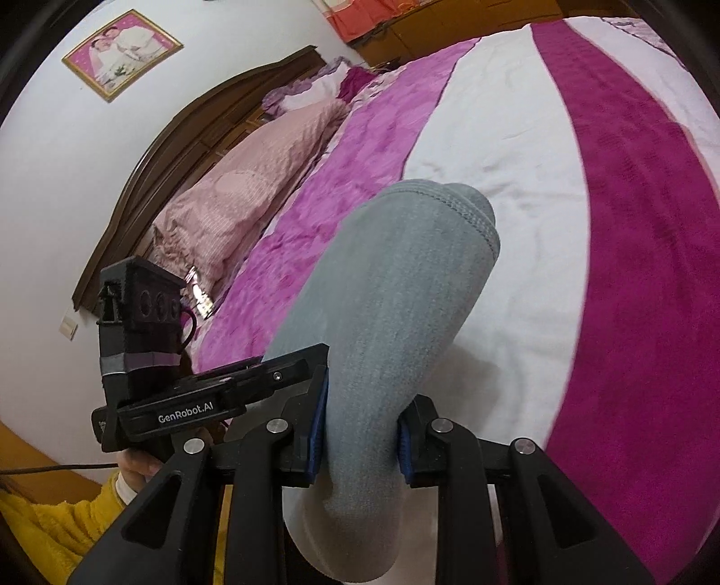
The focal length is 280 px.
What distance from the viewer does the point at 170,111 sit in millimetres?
871

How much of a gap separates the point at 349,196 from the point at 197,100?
1229mm

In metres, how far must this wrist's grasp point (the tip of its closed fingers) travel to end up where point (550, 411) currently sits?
0.125

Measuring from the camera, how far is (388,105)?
693mm

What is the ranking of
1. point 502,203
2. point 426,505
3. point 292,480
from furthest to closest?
point 502,203 → point 426,505 → point 292,480

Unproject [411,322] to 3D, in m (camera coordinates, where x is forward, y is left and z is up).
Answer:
(0.097, -0.019, -0.008)

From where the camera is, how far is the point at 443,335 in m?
0.101

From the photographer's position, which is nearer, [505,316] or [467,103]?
[505,316]

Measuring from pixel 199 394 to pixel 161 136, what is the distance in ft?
4.657

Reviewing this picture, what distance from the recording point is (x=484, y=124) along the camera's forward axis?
1.108 ft

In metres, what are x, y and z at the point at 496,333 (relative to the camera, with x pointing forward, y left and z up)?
(0.192, -0.104, -0.024)

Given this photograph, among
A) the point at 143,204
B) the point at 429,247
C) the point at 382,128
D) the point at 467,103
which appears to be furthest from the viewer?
the point at 143,204

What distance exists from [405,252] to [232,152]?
1197 millimetres

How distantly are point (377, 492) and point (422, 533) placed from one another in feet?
0.353

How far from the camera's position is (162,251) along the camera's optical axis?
0.805m

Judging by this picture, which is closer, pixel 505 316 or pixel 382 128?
pixel 505 316

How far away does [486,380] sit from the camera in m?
0.177

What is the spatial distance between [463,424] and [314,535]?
4.94 inches

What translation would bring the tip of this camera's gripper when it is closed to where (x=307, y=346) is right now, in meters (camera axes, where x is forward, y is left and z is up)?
(0.024, 0.031, 0.011)

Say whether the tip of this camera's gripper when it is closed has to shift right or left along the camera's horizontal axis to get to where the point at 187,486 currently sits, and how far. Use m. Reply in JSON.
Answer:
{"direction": "left", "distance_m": 0.045}

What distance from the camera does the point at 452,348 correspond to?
0.210m

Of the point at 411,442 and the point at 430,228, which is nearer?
the point at 411,442

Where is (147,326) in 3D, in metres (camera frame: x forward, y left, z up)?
(0.139, 0.136, -0.016)

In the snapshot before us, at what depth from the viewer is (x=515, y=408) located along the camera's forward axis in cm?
15.2

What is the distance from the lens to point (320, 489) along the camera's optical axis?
89 mm

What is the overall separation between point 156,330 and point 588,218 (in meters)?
0.351

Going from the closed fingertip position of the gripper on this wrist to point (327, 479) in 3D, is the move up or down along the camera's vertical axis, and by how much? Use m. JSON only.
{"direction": "down", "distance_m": 0.030}
